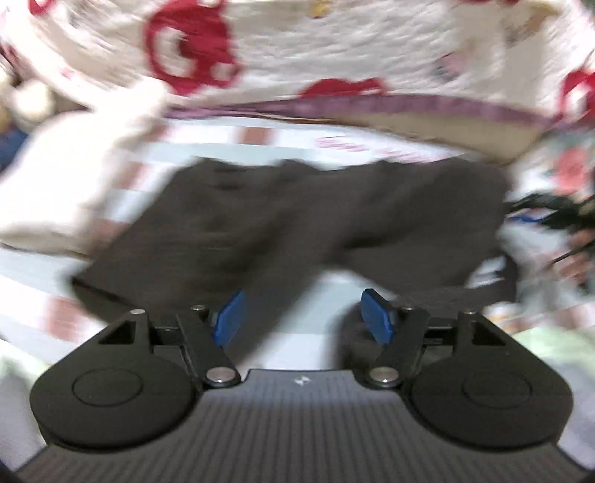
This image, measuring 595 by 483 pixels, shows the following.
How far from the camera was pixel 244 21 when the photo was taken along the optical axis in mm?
375

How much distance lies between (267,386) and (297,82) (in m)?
0.525

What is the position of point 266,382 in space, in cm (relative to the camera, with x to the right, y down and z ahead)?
(-0.9, 3.5, 6.0)

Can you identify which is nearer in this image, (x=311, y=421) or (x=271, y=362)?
(x=311, y=421)

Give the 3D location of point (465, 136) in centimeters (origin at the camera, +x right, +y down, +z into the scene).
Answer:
(35.0, -21.8, 49.1)

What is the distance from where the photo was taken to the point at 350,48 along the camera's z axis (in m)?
0.404

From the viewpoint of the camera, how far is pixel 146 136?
0.433 metres

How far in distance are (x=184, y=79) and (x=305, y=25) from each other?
263 mm

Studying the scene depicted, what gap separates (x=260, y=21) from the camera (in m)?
0.376

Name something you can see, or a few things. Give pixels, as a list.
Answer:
- dark grey-brown knit garment (298, 223)
- checked sheet (327, 357)
- cream garment (74, 178)

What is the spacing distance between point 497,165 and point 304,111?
483mm

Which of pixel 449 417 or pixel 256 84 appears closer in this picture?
pixel 449 417

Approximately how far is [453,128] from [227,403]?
0.601 m

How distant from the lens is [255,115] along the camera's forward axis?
1.693 feet

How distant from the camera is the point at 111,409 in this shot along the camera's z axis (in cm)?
4.1

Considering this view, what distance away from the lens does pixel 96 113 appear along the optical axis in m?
0.369

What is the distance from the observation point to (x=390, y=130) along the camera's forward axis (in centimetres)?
51.5

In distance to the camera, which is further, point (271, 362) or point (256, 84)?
point (256, 84)
